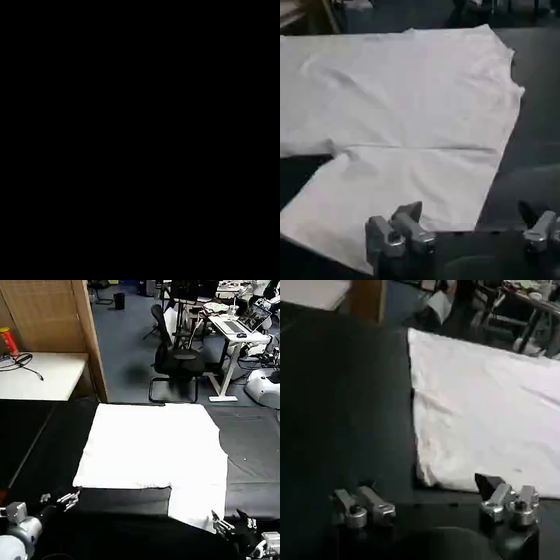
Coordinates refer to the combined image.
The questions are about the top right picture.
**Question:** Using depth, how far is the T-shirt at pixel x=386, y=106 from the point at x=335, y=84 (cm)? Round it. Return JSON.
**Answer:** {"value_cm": 14}

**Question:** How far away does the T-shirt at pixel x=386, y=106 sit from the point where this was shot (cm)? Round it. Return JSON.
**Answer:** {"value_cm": 42}

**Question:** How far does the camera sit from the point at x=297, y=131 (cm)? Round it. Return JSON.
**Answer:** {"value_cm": 40}

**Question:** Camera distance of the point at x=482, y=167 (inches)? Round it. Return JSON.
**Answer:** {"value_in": 11}

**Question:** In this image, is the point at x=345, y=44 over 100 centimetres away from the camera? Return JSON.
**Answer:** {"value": false}

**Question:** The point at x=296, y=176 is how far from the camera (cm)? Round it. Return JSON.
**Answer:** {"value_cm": 33}

